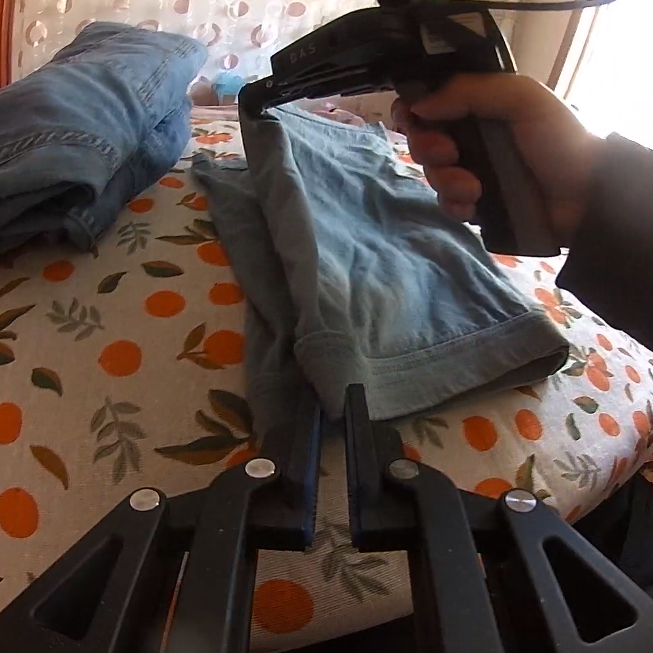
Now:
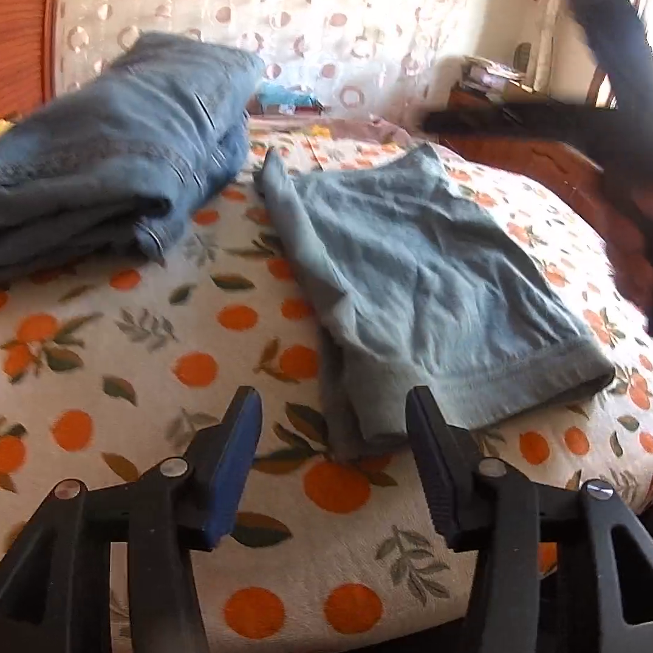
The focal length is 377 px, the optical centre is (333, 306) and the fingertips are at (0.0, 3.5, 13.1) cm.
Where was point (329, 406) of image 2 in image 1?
[254, 391]
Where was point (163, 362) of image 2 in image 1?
[89, 352]
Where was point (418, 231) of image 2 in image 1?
[360, 210]
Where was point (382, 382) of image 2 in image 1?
[318, 364]
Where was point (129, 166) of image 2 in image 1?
[56, 155]
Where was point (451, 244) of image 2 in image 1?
[394, 223]
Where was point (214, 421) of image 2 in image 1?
[136, 410]
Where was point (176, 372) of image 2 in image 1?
[101, 362]
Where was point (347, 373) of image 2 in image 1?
[277, 357]
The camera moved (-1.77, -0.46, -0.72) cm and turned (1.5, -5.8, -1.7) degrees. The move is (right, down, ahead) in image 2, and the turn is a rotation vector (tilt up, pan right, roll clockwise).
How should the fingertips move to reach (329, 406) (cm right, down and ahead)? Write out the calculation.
In image 1: (254, 391)
Lens distortion: small
With the camera's turn undone = (254, 391) rotated by (-1.5, 5.8, 1.7) degrees = (290, 398)
Disparity in x = 290 - 329 = -39 px
Pixels from centre = 290 - 333 = -43 px
Depth = (focal length × move right - pixels from centre × move ahead) / disparity = (377 × (-1.77) - (-43) × (-0.72)) / (-39) = (-667.29 - 30.96) / (-39) = -698.25 / (-39) = 17.9 cm
Right of the camera ≈ -0.2 cm
Down from the camera ≈ 4.9 cm
Offset = (right, down, depth) - fingertips = (-0.2, 4.9, 17.9) - (0.0, 3.5, 13.1) = (-0.2, 1.4, 4.8) cm
Would closing now pinch that exact spot? no
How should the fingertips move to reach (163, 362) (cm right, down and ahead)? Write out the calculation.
In image 1: (89, 352)
Lens distortion: too large to triangulate
Depth by eye ≈ 16.7 cm
Right of the camera ≈ -8.2 cm
Down from the camera ≈ 2.7 cm
Offset = (right, down, depth) - fingertips = (-8.2, 2.7, 16.7) - (0.0, 3.5, 13.1) = (-8.2, -0.8, 3.6) cm
Would closing now pinch that exact spot? no
